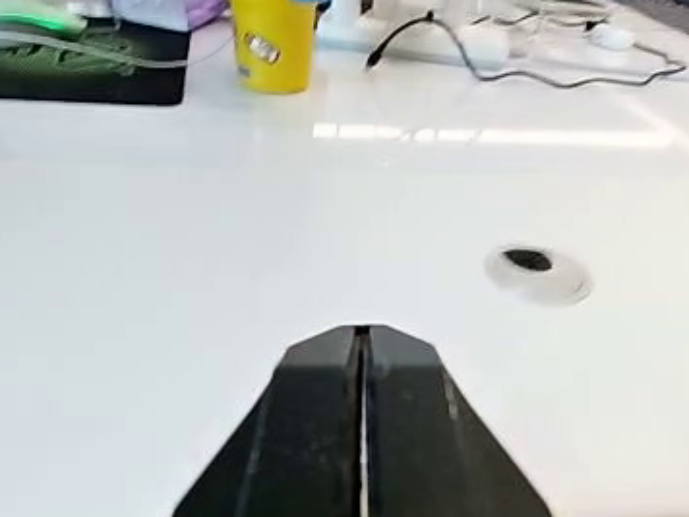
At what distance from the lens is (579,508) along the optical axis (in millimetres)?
207

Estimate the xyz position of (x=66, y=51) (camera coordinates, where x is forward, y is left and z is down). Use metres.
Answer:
(0.569, 0.258, -0.191)

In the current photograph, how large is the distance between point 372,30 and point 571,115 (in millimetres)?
246

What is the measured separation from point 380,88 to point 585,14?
0.577 metres

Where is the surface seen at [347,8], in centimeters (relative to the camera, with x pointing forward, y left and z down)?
(68.5, -0.4, -28.0)

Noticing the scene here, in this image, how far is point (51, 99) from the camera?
1.553ft

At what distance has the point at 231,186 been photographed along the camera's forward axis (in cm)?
38.6

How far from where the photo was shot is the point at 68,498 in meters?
0.192

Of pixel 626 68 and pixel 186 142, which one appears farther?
pixel 626 68

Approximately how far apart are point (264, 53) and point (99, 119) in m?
0.155

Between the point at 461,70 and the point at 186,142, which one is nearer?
the point at 186,142

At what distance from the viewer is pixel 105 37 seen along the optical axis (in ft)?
2.019

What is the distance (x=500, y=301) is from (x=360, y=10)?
501 mm

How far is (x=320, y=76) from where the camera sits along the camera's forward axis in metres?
0.593

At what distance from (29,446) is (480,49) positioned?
0.613 m

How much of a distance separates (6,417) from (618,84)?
669mm

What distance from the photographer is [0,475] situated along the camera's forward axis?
19.7 cm

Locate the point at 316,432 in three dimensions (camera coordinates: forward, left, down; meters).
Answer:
(0.067, 0.003, 0.020)

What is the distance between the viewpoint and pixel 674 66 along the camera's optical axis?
750 mm

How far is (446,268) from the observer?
330 mm
